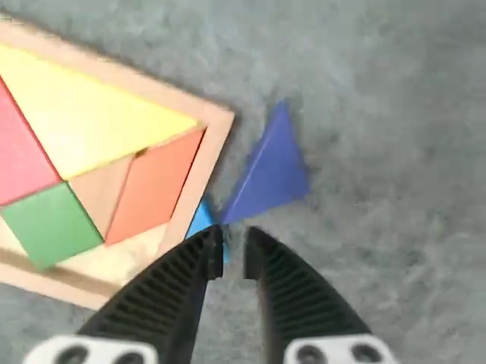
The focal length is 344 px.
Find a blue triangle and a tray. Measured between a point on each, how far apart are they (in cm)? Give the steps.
Blue triangle: at (269, 170), depth ≈ 17.5 cm
Tray: at (211, 151), depth ≈ 16.8 cm
Offset across the image ≈ 3.1 cm
Depth offset = 17.5 − 16.8 = 0.7 cm
Distance = √(offset across the image² + depth offset²) = √(3.1² + 0.7²) = 3.2 cm
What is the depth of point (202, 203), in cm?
17.8
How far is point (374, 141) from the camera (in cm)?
17.9
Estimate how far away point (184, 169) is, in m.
0.170
